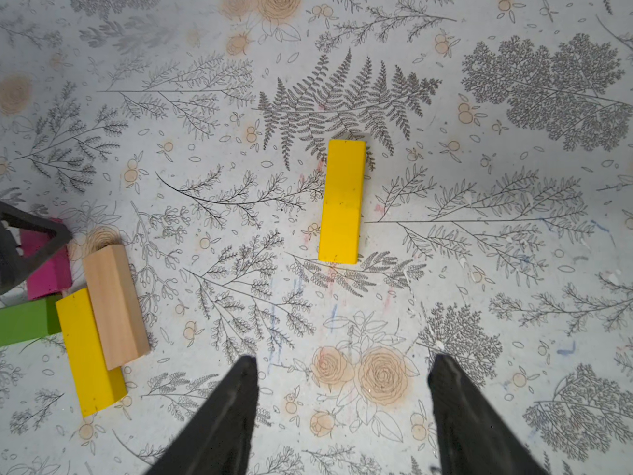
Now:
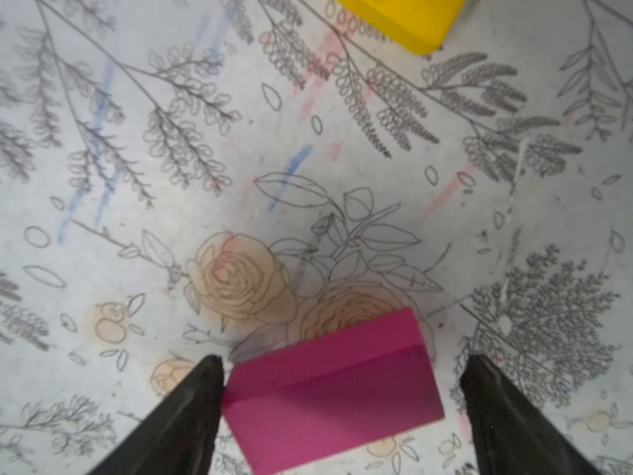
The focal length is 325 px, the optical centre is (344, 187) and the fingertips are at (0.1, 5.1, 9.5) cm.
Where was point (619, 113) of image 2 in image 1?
[431, 247]
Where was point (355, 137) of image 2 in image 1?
[349, 295]
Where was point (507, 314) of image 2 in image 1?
[438, 339]
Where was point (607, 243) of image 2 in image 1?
[459, 292]
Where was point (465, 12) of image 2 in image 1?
[364, 244]
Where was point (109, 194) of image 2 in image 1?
[280, 349]
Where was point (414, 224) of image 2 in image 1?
[382, 317]
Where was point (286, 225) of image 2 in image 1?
[338, 336]
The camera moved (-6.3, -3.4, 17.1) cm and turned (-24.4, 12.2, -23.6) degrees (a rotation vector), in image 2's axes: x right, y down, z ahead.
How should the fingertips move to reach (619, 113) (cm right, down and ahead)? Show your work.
Same point in image 1: (431, 247)
Lens distortion: small
Corrected for the turn = (431, 247) rotated by (24.4, -12.2, 23.6) degrees = (359, 125)
Shift in x = 359 - 619 = -260 px
Pixels from centre = 359 - 344 = 15 px
Depth = (focal length * move right - pixels from centre * move ahead) / shift = (325 * (-6.3) - 15 * 17.1) / (-260) = (-2047.5 - 256.5) / (-260) = -2304 / (-260) = 8.9 cm
Right of the camera = (x - centre x) * depth / focal length = (619 - 344) * 8.9 / 325 = 7.5 cm
Down from the camera = (y - centre y) * depth / focal length = (113 - 187) * 8.9 / 325 = -2.0 cm
Offset = (right, down, depth) - fingertips = (7.5, -2.0, 8.9) - (0.1, 5.1, 9.5) = (7.4, -7.1, -0.6) cm
Between the fingers? no
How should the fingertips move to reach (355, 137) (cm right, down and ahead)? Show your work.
Same point in image 1: (349, 295)
Lens distortion: small
Corrected for the turn = (349, 295) rotated by (24.4, -12.2, 23.6) degrees = (266, 136)
Shift in x = 266 - 355 = -89 px
Pixels from centre = 266 - 344 = -78 px
Depth = (focal length * move right - pixels from centre * move ahead) / shift = (325 * (-6.3) - (-78) * 17.1) / (-89) = (-2047.5 - (-1333.8)) / (-89) = -713.7 / (-89) = 8.0 cm
Right of the camera = (x - centre x) * depth / focal length = (355 - 344) * 8.0 / 325 = 0.3 cm
Down from the camera = (y - centre y) * depth / focal length = (137 - 187) * 8.0 / 325 = -1.2 cm
Offset = (right, down, depth) - fingertips = (0.3, -1.2, 8.0) - (0.1, 5.1, 9.5) = (0.2, -6.3, -1.5) cm
Between the fingers? no
